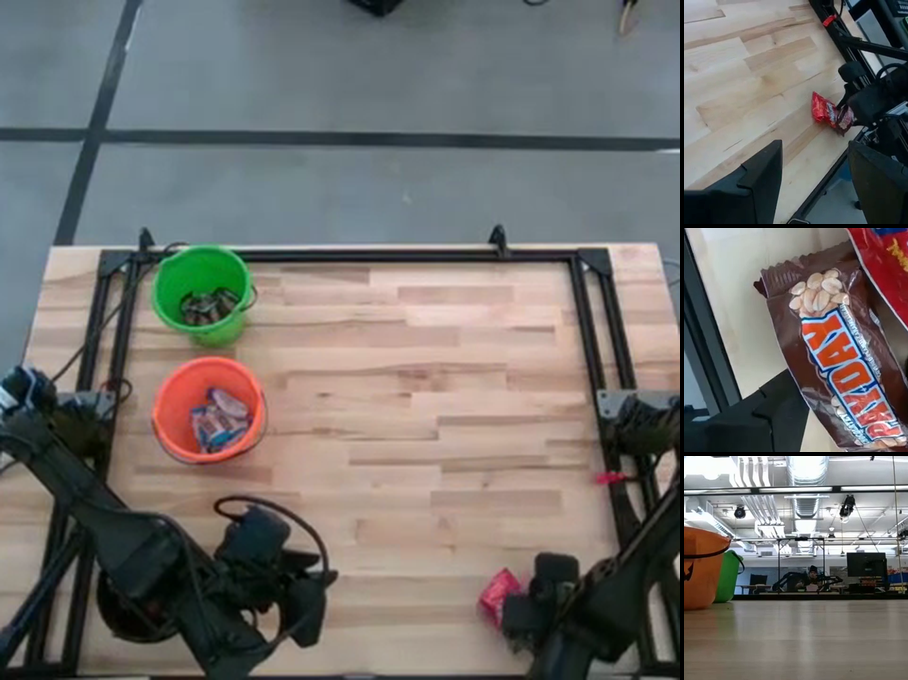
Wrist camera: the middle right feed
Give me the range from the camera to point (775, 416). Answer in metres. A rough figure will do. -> 0.07 metres
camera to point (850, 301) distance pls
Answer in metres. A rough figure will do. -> 0.07 metres
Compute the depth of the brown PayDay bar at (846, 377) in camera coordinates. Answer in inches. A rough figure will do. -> 3 inches
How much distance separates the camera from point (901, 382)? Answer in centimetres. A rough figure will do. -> 8 centimetres
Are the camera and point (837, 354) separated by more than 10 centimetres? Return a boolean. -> false
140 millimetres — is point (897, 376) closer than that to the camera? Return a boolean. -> true
